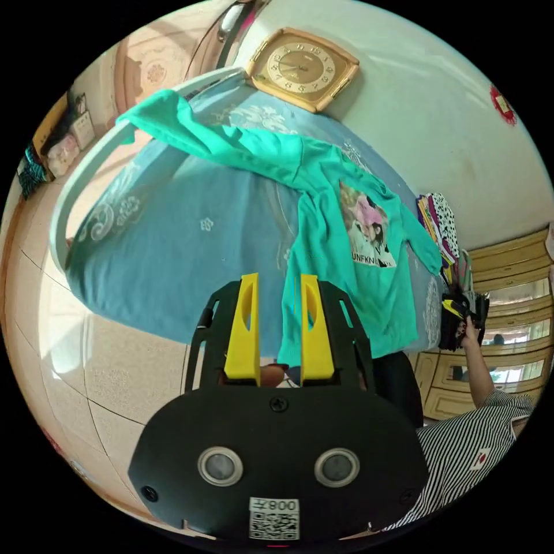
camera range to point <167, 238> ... 22.4cm.
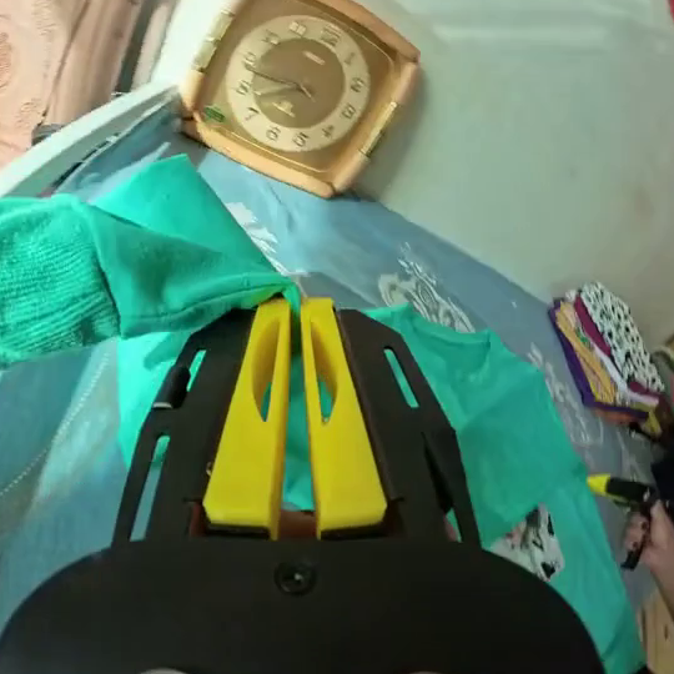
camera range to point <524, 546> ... 41.0cm.
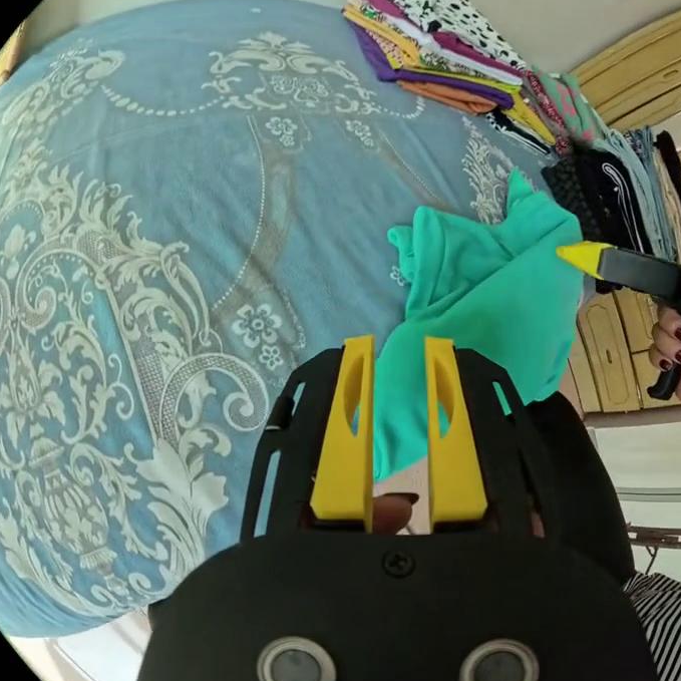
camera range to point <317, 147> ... 29.8cm.
